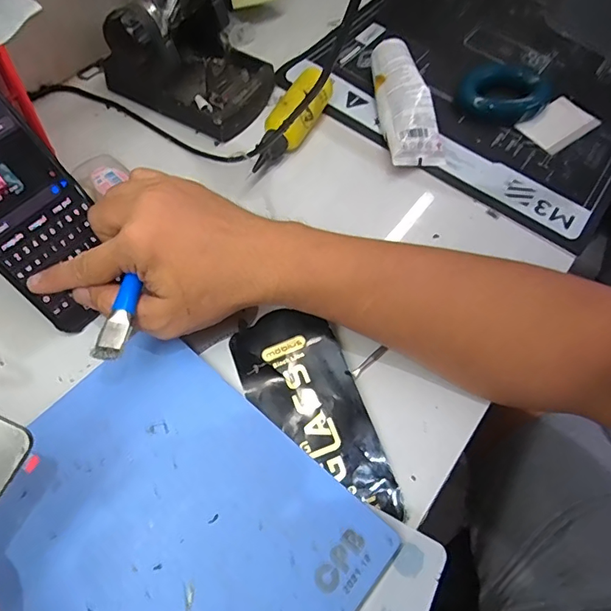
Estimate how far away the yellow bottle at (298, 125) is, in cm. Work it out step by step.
Opposite edges: (328, 77), (263, 163)
Actual span: about 9.8 cm
Span in the image = sqrt((328 - 263)^2 + (163 - 77)^2) = 108 px
Focal length: about 480 px
Depth = focal length * actual span / span in the image = 480 * 9.8 / 108 = 43.6 cm
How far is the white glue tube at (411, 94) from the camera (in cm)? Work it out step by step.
Opposite edges: (389, 38), (418, 166)
Actual span: about 12.7 cm
Span in the image = sqrt((418 - 389)^2 + (166 - 38)^2) = 131 px
Depth = focal length * actual span / span in the image = 480 * 12.7 / 131 = 46.5 cm
